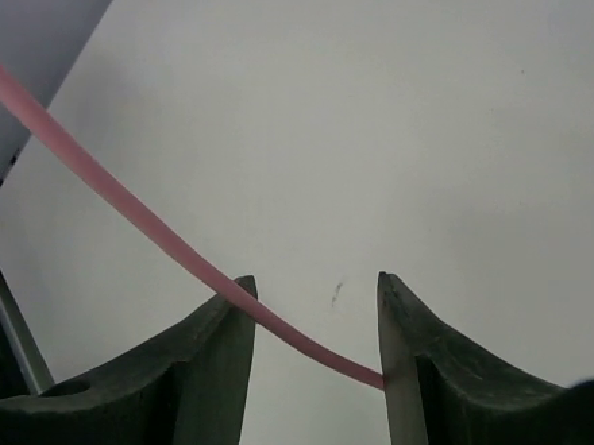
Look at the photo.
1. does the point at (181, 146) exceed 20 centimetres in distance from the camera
Yes.
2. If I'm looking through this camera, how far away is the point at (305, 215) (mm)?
306 millimetres.
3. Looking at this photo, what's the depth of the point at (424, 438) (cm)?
6.5 centimetres.
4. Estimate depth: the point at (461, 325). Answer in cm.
23.0 centimetres.
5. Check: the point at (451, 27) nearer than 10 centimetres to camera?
No.
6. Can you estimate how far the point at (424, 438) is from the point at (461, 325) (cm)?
17.5 centimetres.
